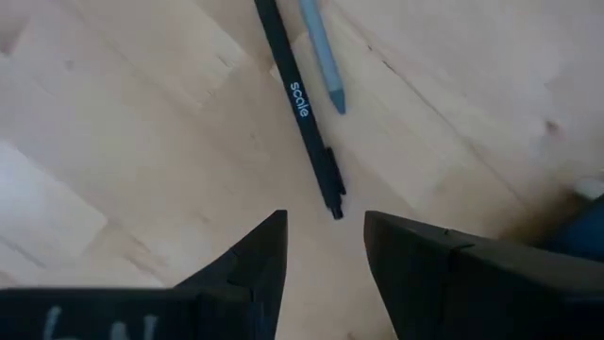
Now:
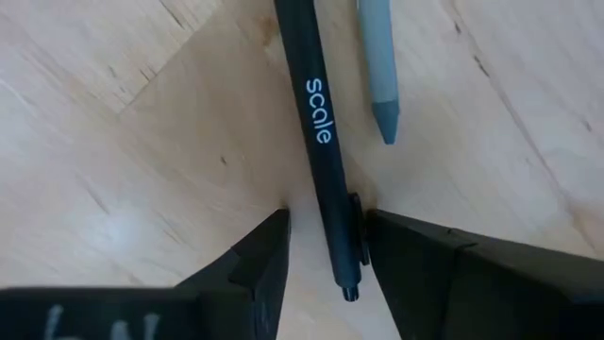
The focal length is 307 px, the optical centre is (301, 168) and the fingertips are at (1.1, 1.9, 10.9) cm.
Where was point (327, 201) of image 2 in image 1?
[310, 150]
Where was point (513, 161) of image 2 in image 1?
[425, 121]
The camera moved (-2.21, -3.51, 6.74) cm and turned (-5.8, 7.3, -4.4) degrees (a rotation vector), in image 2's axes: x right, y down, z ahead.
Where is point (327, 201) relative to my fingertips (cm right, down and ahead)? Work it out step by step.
In image 1: (310, 150)
Lens distortion: small
Without the rotation = (310, 150) rotated by (5.8, -7.3, 4.4) degrees = (273, 118)
Disparity in y = 118 - 201 = -83 px
Pixels from centre = 118 - 168 = -50 px
Depth = (focal length · move down - pixels from centre · move ahead) / disparity = (307 · (-3.51) - (-50) · 6.74) / (-83) = (-1077.57 - (-337)) / (-83) = -740.57 / (-83) = 8.9 cm
Right of the camera = (x - centre x) · depth / focal length = (327 - 301) · 8.9 / 307 = 0.8 cm
Down from the camera = (y - centre y) · depth / focal length = (201 - 168) · 8.9 / 307 = 1.0 cm
From the fingertips = (right, down, depth) - fingertips = (0.8, 1.0, 8.9) - (1.1, 1.9, 10.9) = (-0.3, -0.9, -2.0) cm
Between the fingers? maybe
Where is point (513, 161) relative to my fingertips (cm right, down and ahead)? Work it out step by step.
In image 1: (425, 121)
Lens distortion: small
Without the rotation = (425, 121) rotated by (5.8, -7.3, 4.4) degrees = (388, 99)
Disparity in x = 388 - 513 = -125 px
Pixels from centre = 388 - 301 = 87 px
Depth = (focal length · move right - pixels from centre · move ahead) / disparity = (307 · (-2.21) - 87 · 6.74) / (-125) = (-678.47 - 586.38) / (-125) = -1264.85 / (-125) = 10.1 cm
Right of the camera = (x - centre x) · depth / focal length = (513 - 301) · 10.1 / 307 = 7.0 cm
Down from the camera = (y - centre y) · depth / focal length = (161 - 168) · 10.1 / 307 = -0.2 cm
From the fingertips = (right, down, depth) - fingertips = (7.0, -0.2, 10.1) - (1.1, 1.9, 10.9) = (5.9, -2.1, -0.8) cm
Between the fingers? no
